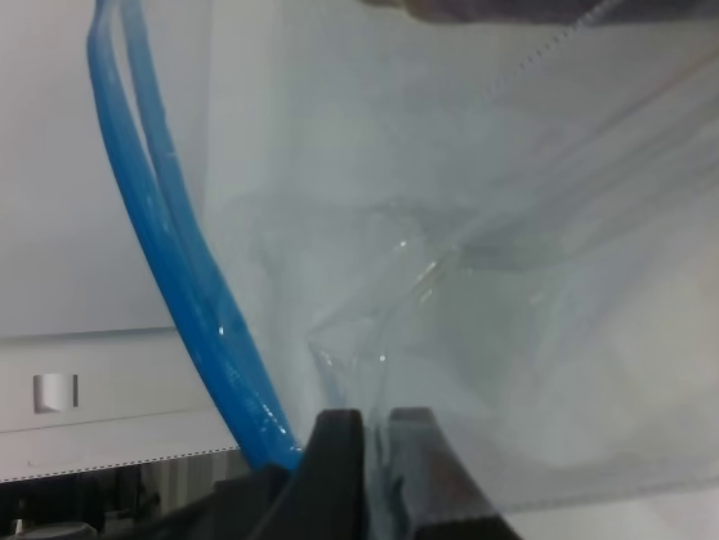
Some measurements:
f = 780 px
How far does the point at (182,451) sit from the point at (196,423) in meters? Return JSON. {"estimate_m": 0.07}
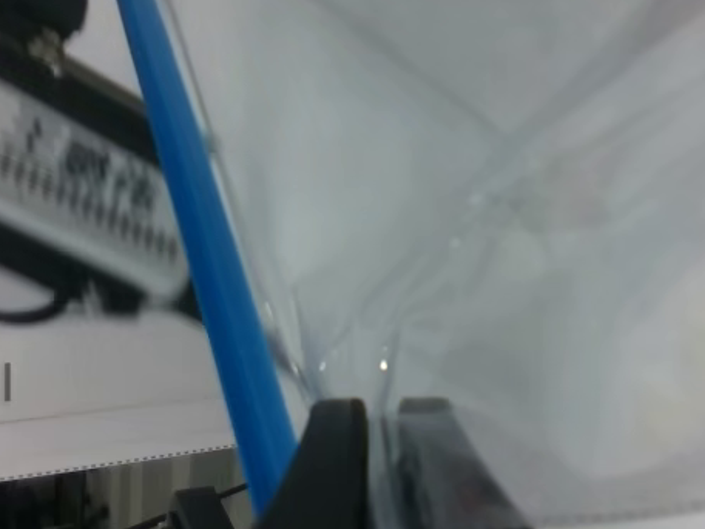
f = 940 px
How far does the point at (3,374) sit from the point at (76,443) in meters? Return JSON. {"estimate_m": 1.40}
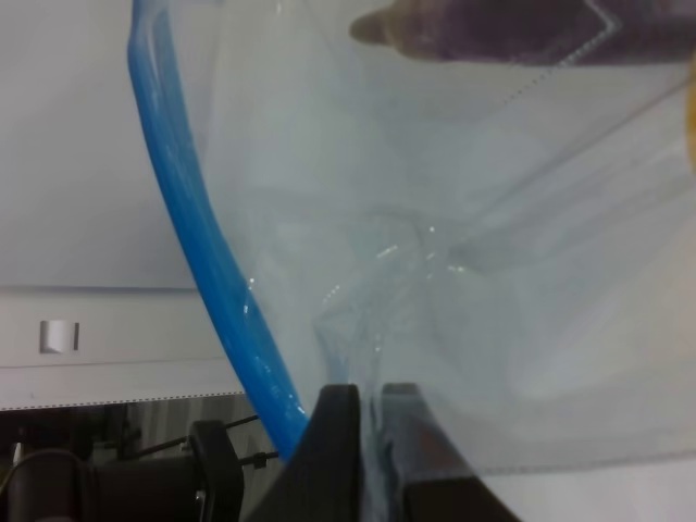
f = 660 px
How far does the point at (156,312) sit from the point at (59,171) in meters? Return JSON. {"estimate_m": 0.63}
